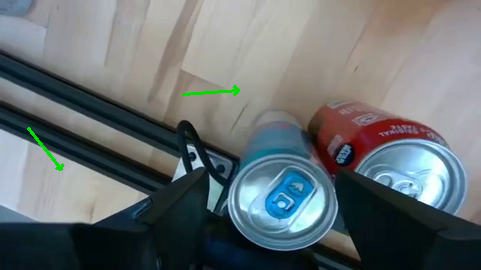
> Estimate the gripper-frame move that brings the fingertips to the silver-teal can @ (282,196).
Right by 0.009 meters, down by 0.012 meters, forward by 0.005 meters
